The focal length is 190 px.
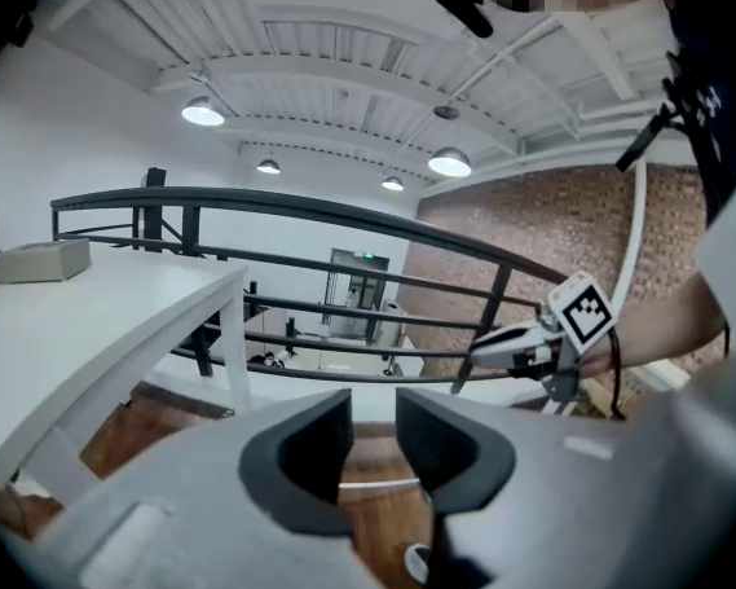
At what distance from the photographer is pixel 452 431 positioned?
6.5 cm

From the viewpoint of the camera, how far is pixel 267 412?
0.07 m

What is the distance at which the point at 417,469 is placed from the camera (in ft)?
0.28

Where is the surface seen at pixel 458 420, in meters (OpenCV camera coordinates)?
(0.037, 0.051, 0.067)

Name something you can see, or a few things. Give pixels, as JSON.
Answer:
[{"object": "dark metal railing", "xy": [333, 210]}, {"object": "brick wall", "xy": [524, 237]}, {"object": "white table", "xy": [73, 313]}]

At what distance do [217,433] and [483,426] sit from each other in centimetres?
10.0

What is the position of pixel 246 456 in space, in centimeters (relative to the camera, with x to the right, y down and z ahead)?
(-3.8, 5.1, 4.5)

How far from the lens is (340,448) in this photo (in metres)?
0.09

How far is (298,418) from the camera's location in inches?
2.78

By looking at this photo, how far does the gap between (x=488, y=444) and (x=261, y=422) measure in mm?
84

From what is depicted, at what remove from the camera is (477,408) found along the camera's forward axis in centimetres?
7.4

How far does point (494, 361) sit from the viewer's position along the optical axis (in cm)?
27.3

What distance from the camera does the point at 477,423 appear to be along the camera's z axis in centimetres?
6.2
